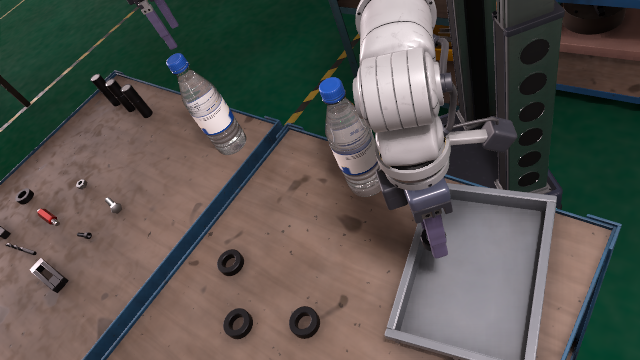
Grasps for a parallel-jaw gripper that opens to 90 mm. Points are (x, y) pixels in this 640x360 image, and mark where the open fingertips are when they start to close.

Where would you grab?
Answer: [[225, 343], [254, 307]]

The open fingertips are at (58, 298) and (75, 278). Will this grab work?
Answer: No

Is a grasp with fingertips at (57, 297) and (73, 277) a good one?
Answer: No

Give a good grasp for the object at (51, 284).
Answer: [[38, 286], [58, 263]]

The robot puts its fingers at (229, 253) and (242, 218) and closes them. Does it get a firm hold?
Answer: No

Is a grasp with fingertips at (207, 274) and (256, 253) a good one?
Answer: Yes

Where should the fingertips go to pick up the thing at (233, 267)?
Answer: [[216, 279], [246, 249]]

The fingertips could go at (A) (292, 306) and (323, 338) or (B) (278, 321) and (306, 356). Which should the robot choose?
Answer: A

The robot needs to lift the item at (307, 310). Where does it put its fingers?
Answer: [[289, 340], [322, 307]]

